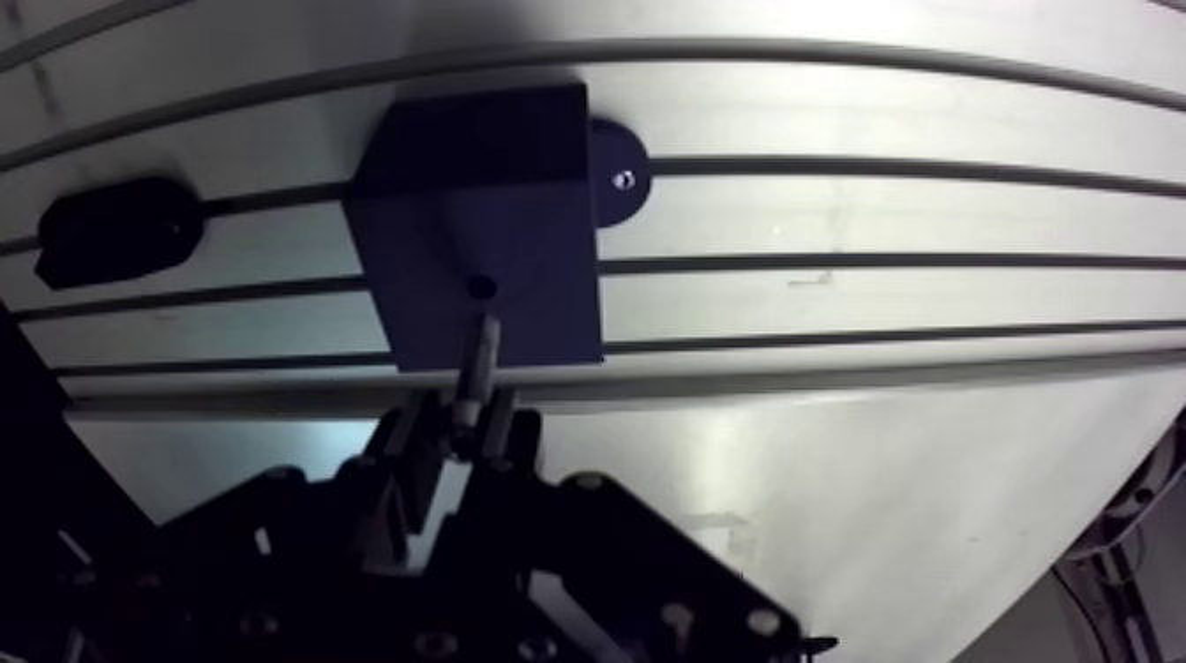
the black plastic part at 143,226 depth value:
25.3 centimeters
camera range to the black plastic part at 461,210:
19.2 centimeters
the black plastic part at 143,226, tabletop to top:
3.4 centimeters
